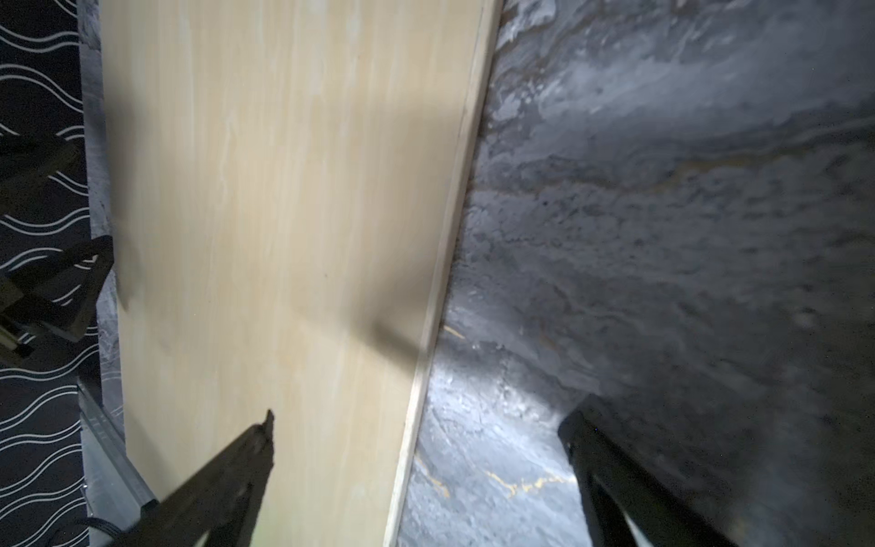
How much more must the gripper move forward for its fingers to be level with the thin plywood board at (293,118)? Reply in plain English.
Still 86 millimetres.
From the wrist cam's point of view, where is the thin plywood board relative to the gripper's aim, horizontally and vertically? Reply in plain English.
That's 59 millimetres left and 82 millimetres up.
